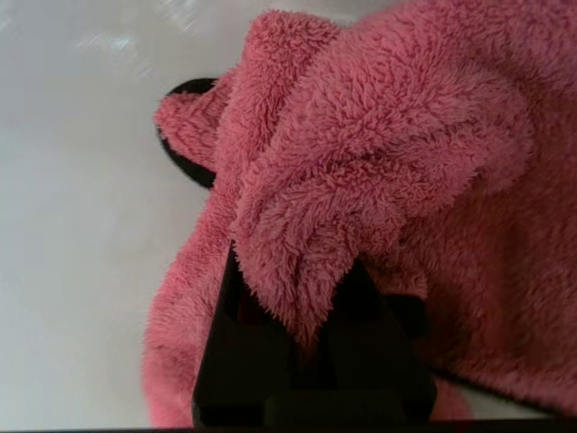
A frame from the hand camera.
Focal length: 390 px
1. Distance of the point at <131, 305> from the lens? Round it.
The depth is 18 cm.
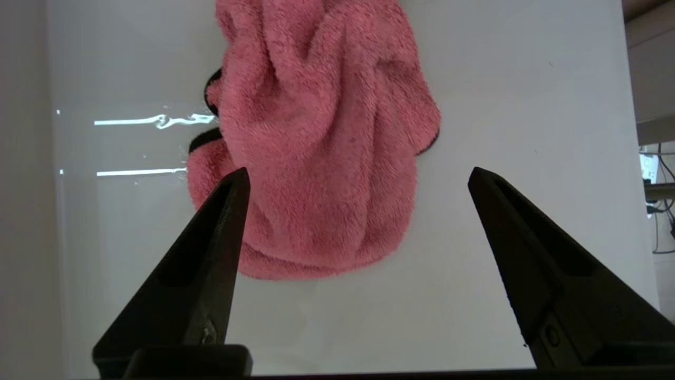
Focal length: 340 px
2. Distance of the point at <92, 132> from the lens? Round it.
The depth is 19 cm.
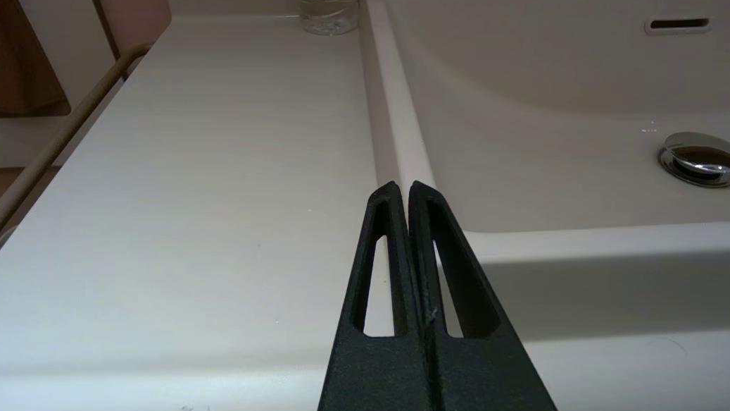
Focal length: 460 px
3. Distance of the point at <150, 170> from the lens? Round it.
The depth is 32 cm.
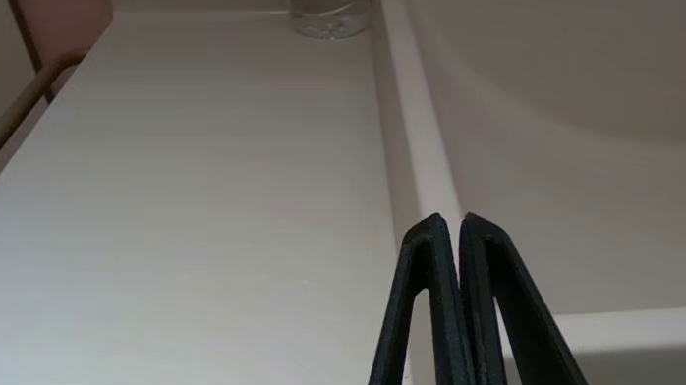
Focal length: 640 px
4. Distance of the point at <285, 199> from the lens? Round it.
The depth is 36 cm.
